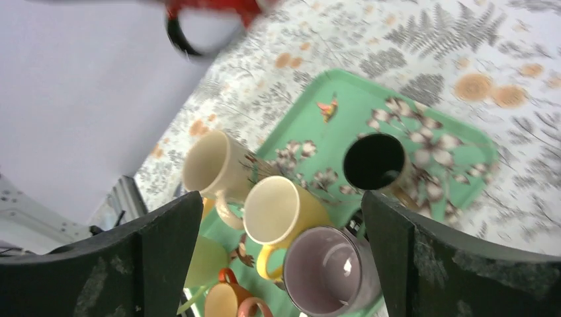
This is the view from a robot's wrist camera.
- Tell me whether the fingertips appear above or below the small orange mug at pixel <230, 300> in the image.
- The fingertips appear above the small orange mug at pixel <230, 300> in the image.
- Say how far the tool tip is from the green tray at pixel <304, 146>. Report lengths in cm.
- About 32.8 cm from the green tray.
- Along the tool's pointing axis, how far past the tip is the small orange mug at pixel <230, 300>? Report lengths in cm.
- About 1.8 cm.
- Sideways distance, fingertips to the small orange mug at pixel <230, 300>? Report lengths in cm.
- For the small orange mug at pixel <230, 300>: 6.9 cm left.
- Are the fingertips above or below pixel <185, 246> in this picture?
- In the picture, the fingertips are above pixel <185, 246>.
